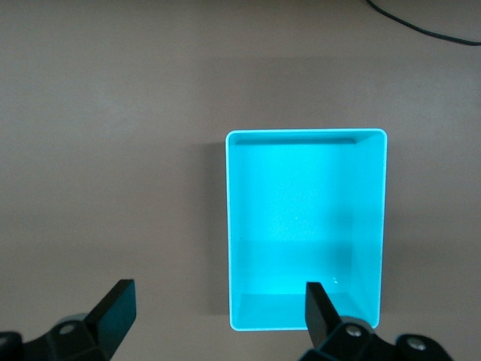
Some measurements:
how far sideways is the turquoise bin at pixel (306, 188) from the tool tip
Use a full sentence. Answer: The left/right gap between the gripper fingers and the turquoise bin measures 5.2 in to the right.
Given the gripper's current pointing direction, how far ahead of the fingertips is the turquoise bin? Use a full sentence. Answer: Moving straight along its axis, the tool tip reaches the level of the turquoise bin after 14.9 in.
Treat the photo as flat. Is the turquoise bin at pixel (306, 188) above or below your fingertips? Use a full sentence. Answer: In the photo, the turquoise bin at pixel (306, 188) is above the fingertips.
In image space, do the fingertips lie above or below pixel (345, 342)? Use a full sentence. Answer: The fingertips appear above pixel (345, 342) in the camera image.
